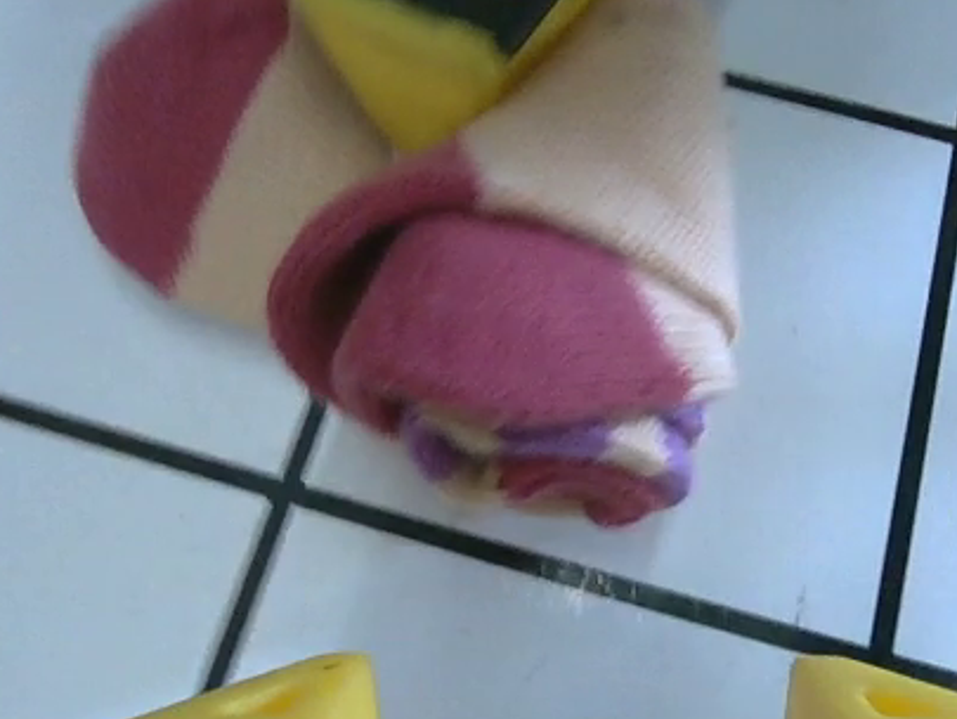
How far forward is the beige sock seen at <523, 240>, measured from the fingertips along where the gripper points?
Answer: Something like 35 mm.
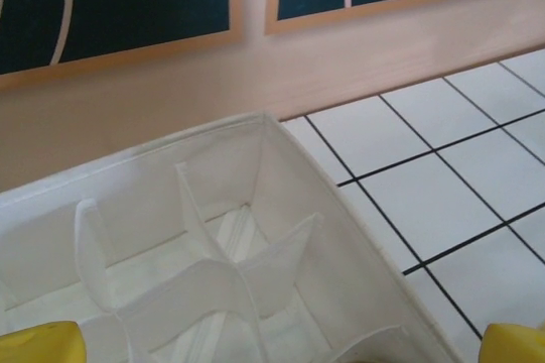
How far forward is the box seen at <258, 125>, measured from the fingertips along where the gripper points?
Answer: Something like 194 mm.
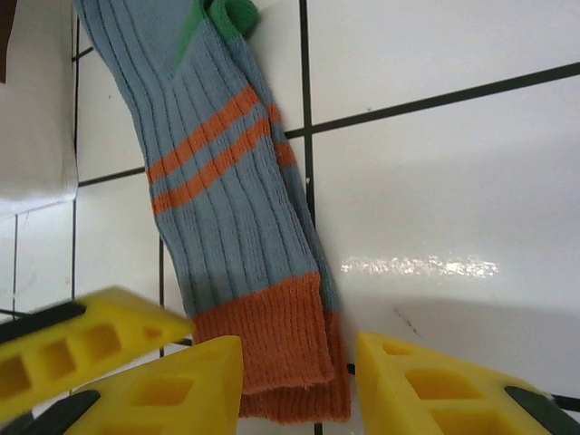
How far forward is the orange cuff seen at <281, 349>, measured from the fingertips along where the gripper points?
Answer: Something like 41 mm.
